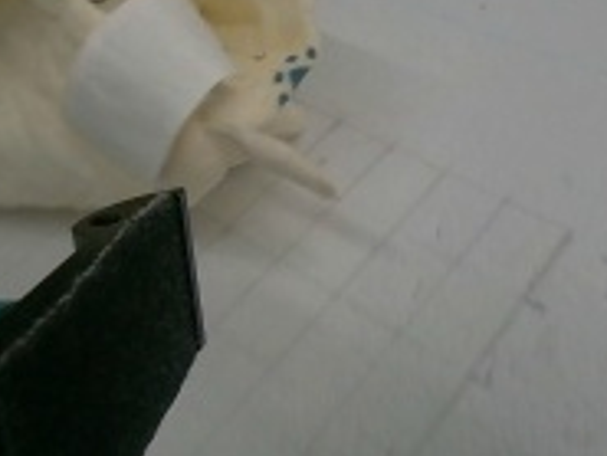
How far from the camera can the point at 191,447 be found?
16.1 centimetres

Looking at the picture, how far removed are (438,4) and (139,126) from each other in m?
0.12

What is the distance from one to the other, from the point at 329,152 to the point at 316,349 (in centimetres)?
6.4

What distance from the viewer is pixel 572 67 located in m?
0.21

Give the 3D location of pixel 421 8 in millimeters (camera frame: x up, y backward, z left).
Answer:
(77, -244, -42)

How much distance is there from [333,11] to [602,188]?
119 mm

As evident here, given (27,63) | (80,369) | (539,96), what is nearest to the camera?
(80,369)

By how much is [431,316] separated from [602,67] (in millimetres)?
104

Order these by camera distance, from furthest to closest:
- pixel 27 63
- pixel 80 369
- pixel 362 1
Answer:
1. pixel 362 1
2. pixel 27 63
3. pixel 80 369

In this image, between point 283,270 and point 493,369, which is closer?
point 493,369

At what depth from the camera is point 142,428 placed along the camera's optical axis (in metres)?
0.09

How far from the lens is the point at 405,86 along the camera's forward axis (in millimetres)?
220

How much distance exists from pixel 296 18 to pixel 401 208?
5.7cm

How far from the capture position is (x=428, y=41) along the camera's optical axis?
0.762 feet

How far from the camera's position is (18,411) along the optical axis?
0.218 ft

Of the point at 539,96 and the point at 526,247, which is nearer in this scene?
the point at 526,247

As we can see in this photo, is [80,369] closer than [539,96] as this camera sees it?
Yes

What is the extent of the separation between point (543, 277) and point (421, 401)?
44 mm

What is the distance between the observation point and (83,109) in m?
0.18

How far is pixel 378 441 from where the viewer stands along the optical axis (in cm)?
15.3

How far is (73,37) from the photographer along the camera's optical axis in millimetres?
176

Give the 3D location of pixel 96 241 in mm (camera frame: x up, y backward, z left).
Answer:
(-1, -85, 22)

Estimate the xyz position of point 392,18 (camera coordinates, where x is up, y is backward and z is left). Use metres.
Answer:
(0.073, -0.243, -0.031)
